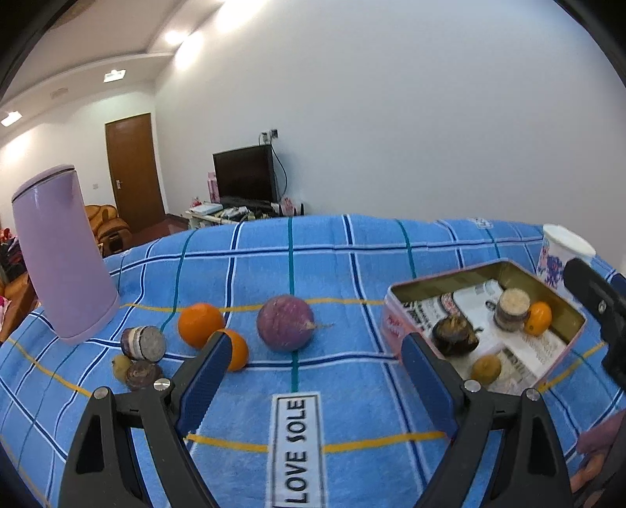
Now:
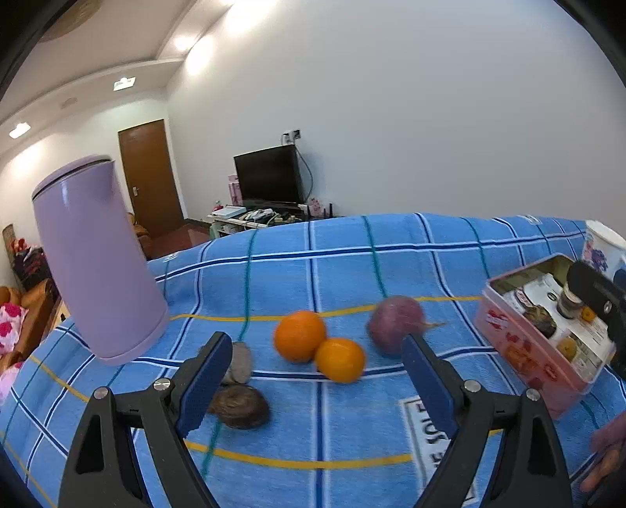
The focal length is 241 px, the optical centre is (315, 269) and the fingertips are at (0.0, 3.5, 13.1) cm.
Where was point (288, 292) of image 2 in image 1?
[209, 287]
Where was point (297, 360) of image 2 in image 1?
[192, 345]
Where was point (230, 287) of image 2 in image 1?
[165, 281]
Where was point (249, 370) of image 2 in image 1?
[160, 351]
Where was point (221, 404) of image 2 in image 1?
[130, 374]
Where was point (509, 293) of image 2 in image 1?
[432, 299]
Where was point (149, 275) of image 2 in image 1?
[104, 269]
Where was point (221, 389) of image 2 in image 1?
[133, 362]
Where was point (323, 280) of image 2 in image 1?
[239, 278]
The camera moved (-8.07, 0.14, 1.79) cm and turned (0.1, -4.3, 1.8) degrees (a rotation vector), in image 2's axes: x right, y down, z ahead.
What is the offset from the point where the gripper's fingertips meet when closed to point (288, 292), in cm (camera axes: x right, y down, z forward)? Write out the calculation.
In image 1: (209, 287)
Lens distortion: too large to triangulate
Depth ≈ 27.4 cm
Right of the camera = (x - centre x) * depth / focal length = (288 - 315) * 27.4 / 241 = -3.1 cm
Down from the camera = (y - centre y) * depth / focal length = (292 - 269) * 27.4 / 241 = 2.6 cm
From the fingertips = (right, down, depth) - fingertips = (-3.1, 2.6, 27.4) - (0.0, 3.5, 13.1) = (-3.1, -0.9, 14.3) cm
Would closing now pinch that exact spot? no
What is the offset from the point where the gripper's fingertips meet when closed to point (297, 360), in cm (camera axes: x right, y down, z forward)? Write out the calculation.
In image 1: (192, 345)
Lens distortion: too large to triangulate
Depth ≈ 18.9 cm
Right of the camera ≈ -1.5 cm
Down from the camera ≈ 7.5 cm
From the fingertips = (right, down, depth) - fingertips = (-1.5, 7.5, 18.9) - (0.0, 3.5, 13.1) = (-1.5, 4.0, 5.8) cm
Would closing now pinch that exact spot? no
